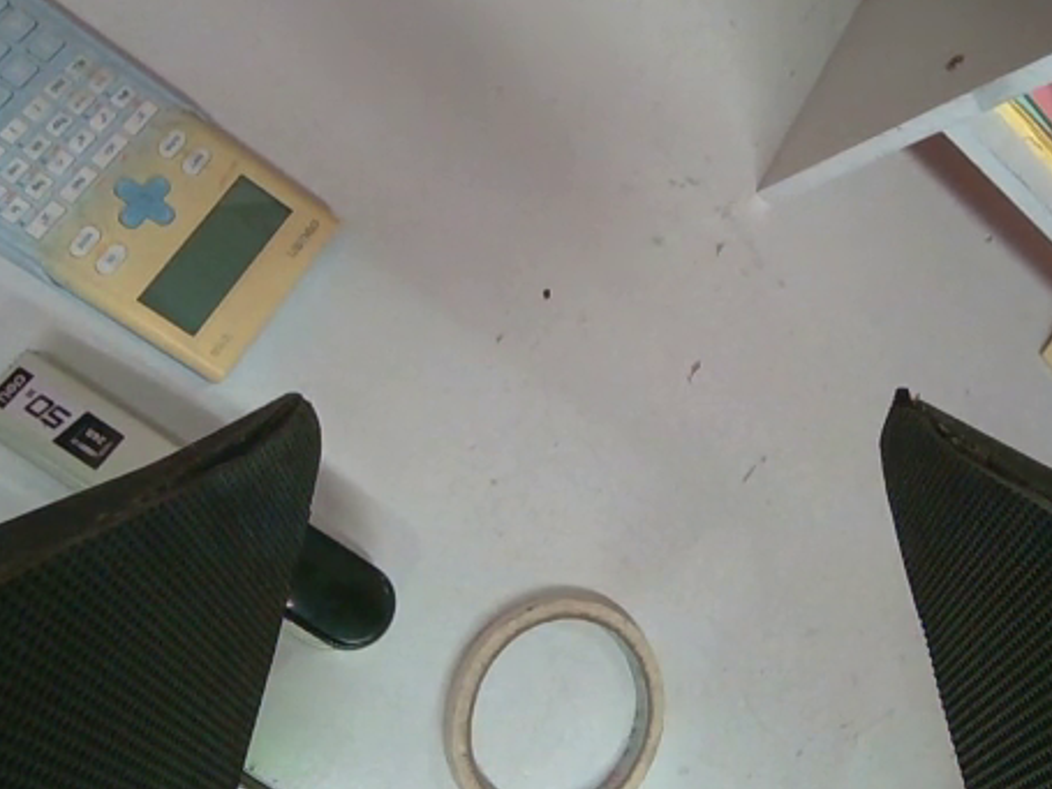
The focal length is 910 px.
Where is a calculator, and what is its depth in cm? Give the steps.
Location: (102, 181)
Edge pixels: (9, 256), (139, 68)
Span in the image = sqrt((139 - 9)^2 + (256 - 68)^2) = 229 px
Physical span ≈ 8.1 cm
Distance = focal length * physical span / span in the image = 910 * 8.1 / 229 = 32.2 cm
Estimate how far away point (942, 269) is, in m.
0.52
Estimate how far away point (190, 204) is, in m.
0.33
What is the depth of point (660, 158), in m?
0.44
